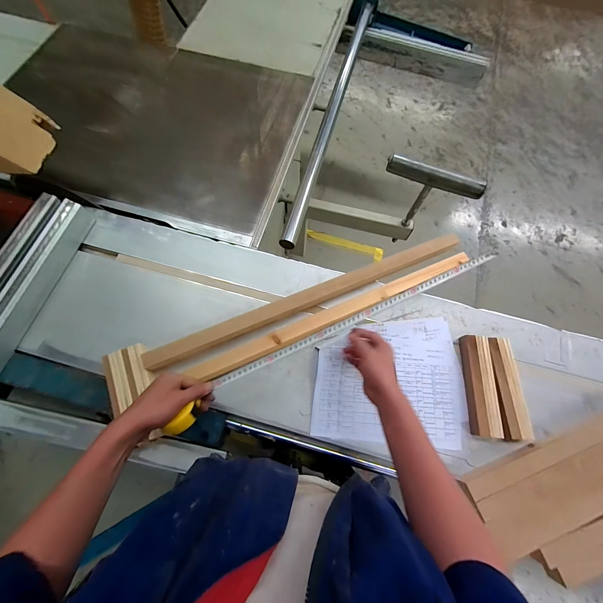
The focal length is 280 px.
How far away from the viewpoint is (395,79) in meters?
2.233

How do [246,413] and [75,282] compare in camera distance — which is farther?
[75,282]

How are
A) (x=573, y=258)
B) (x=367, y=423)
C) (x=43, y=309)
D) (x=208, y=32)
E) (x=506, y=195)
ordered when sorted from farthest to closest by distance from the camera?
(x=506, y=195)
(x=573, y=258)
(x=208, y=32)
(x=43, y=309)
(x=367, y=423)

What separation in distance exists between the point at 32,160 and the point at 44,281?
10.05 inches

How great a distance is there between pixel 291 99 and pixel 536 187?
1935 mm

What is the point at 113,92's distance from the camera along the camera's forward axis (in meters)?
0.861

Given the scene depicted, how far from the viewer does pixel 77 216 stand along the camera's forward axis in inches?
26.70

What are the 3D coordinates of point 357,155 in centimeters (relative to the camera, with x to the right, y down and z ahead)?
(38.9, -101.4, 198.1)

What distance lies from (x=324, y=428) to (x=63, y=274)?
698 mm

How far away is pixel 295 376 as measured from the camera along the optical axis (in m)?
0.601

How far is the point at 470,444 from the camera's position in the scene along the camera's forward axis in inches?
22.16

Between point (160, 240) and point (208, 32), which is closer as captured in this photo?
point (160, 240)

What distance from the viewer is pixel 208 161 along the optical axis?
2.613 feet

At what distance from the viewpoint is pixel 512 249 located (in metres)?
1.733

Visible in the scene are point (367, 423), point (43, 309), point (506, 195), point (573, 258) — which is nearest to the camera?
point (367, 423)

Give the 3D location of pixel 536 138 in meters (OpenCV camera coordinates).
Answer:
(1.710, -1.182, 2.065)

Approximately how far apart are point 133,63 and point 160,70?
86mm

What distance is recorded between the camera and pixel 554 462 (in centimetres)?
51.6

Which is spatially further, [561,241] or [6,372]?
[561,241]

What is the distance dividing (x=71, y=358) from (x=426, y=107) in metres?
2.663

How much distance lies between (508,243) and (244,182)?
171.9 centimetres

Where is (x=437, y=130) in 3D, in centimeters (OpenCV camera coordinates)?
(100.2, -125.7, 209.2)

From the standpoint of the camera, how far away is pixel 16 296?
60.9cm
